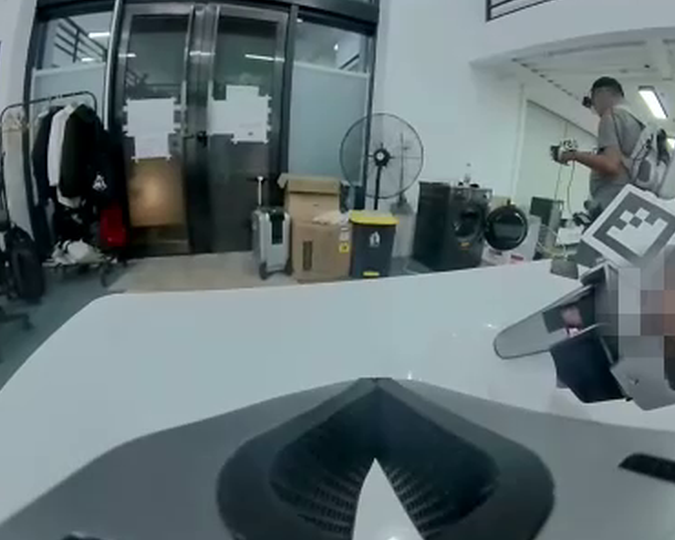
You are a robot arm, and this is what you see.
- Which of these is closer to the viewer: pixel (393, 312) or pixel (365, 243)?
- pixel (393, 312)
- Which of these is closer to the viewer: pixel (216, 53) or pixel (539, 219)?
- pixel (216, 53)
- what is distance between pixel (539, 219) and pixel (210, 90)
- 13.7 ft
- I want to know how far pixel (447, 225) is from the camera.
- 7.9 ft
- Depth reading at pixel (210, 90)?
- 7.1 ft
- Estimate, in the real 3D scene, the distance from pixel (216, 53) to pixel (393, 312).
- 9.4 ft
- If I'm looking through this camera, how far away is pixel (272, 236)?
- 7.0 ft
